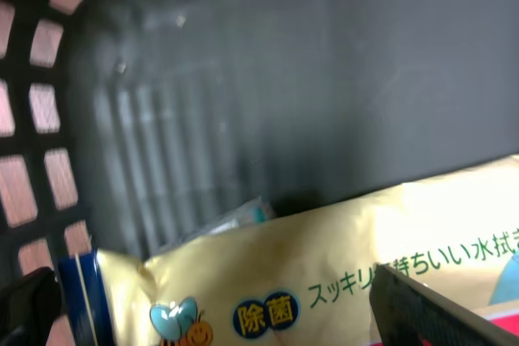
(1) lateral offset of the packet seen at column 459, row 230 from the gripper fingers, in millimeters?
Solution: 97 mm to the right
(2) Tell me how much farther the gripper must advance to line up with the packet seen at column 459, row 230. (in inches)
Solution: 1.1 in
